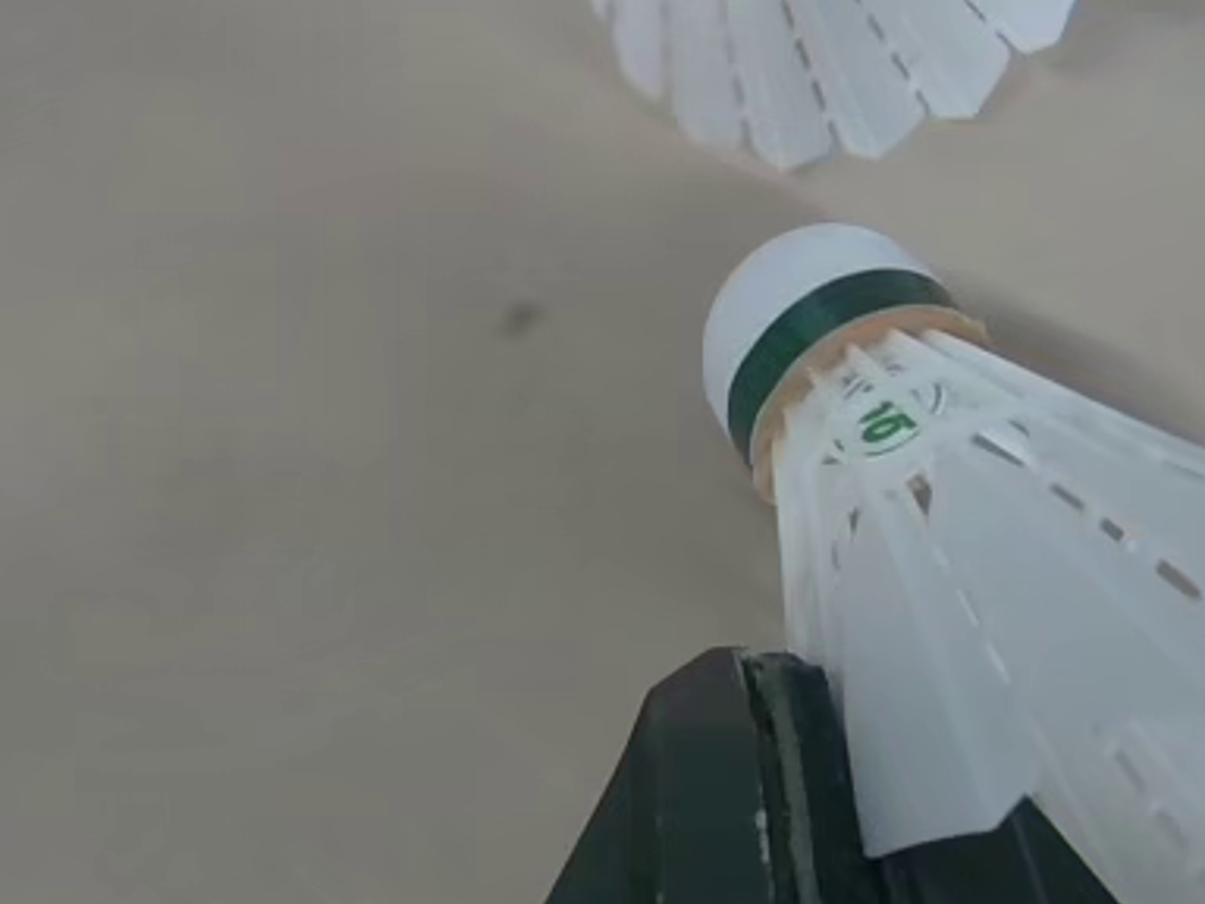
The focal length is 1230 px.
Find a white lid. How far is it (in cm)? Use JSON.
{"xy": [798, 265], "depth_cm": 11.8}
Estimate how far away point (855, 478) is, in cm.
10.5
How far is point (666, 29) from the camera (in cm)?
15.6
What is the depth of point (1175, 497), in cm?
10.4
